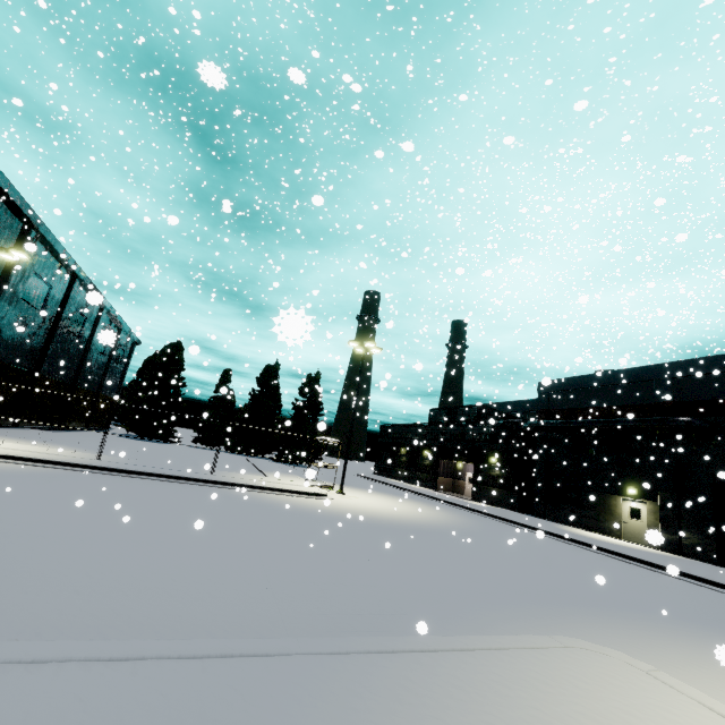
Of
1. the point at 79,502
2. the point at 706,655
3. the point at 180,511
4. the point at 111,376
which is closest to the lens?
the point at 706,655

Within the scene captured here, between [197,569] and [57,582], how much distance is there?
7.23 ft

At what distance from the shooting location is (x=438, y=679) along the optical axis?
425 centimetres

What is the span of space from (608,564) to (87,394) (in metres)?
58.7

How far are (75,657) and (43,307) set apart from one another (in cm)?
4038

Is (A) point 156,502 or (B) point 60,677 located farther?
(A) point 156,502

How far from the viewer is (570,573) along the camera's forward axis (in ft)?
39.3

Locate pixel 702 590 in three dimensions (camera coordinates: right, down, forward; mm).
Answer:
(11988, 8038, 12766)

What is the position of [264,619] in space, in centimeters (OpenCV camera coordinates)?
(-150, 393, 555)

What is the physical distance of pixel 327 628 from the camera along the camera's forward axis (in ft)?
18.4

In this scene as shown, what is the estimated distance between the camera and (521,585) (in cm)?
972

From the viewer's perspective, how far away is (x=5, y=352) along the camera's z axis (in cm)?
2916

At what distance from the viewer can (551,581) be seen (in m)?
10.6

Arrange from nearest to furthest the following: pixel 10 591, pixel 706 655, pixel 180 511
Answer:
pixel 10 591 → pixel 706 655 → pixel 180 511

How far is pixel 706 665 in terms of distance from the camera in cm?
656

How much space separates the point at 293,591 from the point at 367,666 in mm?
2943

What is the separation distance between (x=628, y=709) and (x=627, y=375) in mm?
25374

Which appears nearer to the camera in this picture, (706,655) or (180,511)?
(706,655)

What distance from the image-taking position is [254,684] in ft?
11.9

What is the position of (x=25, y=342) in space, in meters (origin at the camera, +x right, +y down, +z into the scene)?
(-29.37, -1.73, 31.59)

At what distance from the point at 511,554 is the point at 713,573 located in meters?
9.28

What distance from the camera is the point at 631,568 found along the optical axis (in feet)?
48.6

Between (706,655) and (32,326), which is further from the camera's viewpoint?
(32,326)
